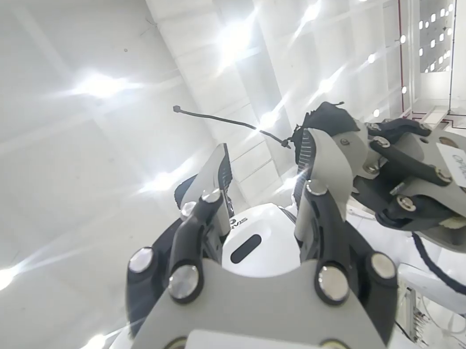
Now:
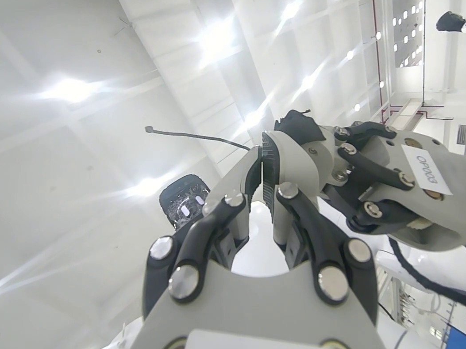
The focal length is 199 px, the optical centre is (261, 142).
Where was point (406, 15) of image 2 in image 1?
[434, 18]
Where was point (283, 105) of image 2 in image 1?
[299, 108]
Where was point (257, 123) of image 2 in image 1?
[272, 125]
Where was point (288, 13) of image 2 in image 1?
[309, 15]
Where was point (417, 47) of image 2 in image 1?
[445, 51]
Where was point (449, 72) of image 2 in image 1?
out of view
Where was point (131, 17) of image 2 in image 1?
[156, 18]
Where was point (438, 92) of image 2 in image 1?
out of view
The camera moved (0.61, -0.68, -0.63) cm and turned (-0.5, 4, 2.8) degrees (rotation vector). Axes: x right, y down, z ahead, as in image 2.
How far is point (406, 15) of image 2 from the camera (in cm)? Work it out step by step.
In image 1: (434, 18)
Lens distortion: small
Without the rotation = (434, 18) rotated by (0.5, -4, -2.8) degrees = (406, 15)
Shift in x = 406 - 406 = 0 px, too small to triangulate
Estimated depth: about 519.0 cm
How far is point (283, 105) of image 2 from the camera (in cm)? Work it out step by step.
In image 1: (299, 108)
Lens distortion: small
Without the rotation = (299, 108) rotated by (0.5, -4, -2.8) degrees = (283, 105)
Shift in x = 283 - 283 = 0 px, too small to triangulate
Estimated depth: about 367.4 cm
